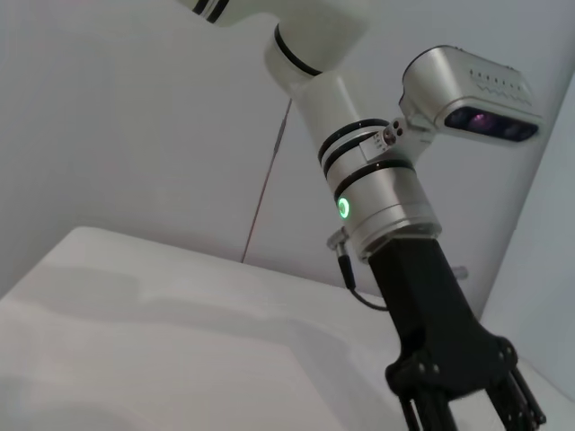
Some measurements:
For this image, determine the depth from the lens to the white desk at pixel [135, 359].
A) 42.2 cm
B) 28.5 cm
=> A)
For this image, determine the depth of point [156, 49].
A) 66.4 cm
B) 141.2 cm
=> A)
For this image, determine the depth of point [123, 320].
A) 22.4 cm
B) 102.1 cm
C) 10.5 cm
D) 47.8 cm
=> D)
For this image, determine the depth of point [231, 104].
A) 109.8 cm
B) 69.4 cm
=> B)
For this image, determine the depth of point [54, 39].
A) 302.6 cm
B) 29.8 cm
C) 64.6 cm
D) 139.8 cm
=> C)
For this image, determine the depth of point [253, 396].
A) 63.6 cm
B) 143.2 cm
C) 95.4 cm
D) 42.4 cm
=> D)
